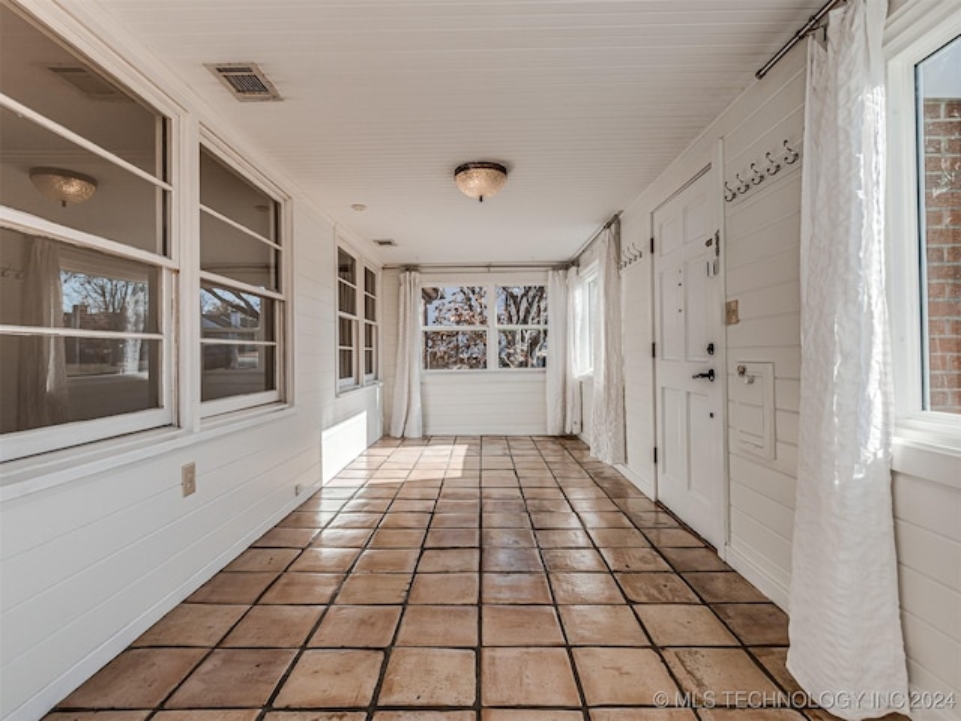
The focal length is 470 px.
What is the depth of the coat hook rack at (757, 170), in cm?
207.8
